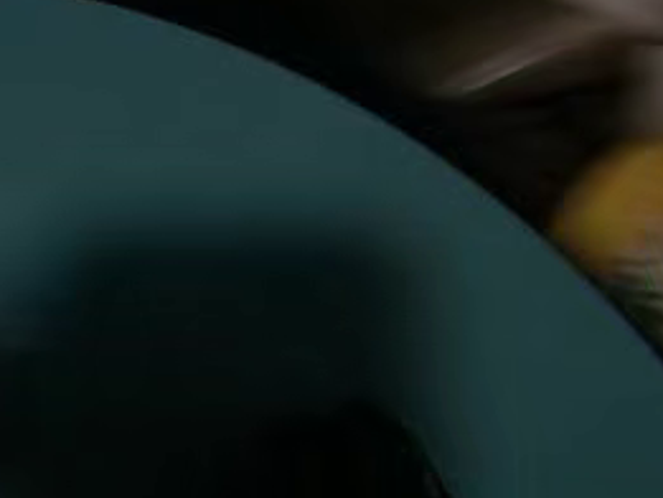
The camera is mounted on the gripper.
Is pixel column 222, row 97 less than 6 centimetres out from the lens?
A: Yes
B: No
B: No
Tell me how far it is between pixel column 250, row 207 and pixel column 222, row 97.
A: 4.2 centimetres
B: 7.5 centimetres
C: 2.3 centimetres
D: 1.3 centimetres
D: 1.3 centimetres
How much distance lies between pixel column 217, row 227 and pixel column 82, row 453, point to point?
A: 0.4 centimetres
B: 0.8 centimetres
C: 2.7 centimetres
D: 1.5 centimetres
C: 2.7 centimetres
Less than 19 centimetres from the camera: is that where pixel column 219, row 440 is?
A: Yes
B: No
A: Yes
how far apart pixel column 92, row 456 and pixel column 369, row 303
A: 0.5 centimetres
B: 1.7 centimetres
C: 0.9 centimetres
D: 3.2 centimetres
D: 3.2 centimetres
